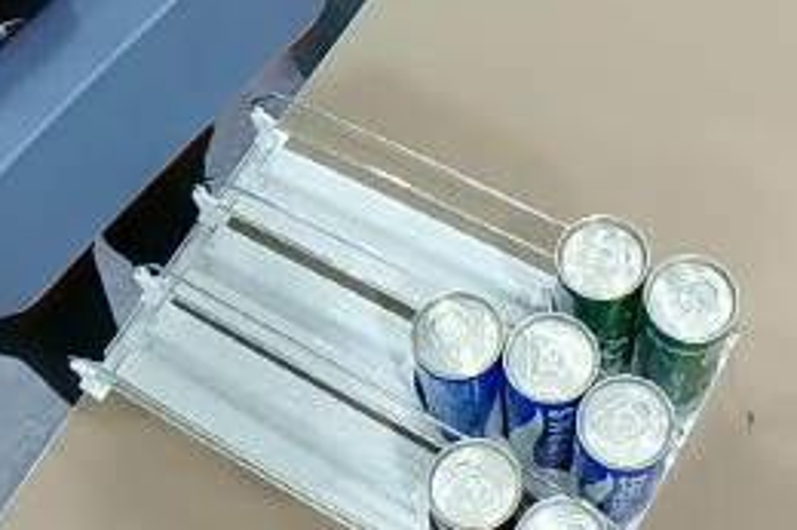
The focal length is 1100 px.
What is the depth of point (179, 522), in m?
0.727
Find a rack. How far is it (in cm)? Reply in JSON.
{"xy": [262, 344], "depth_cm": 75.7}
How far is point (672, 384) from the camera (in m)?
0.617
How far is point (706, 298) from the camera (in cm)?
57.1
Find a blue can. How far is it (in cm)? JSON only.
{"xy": [458, 329], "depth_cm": 59.2}
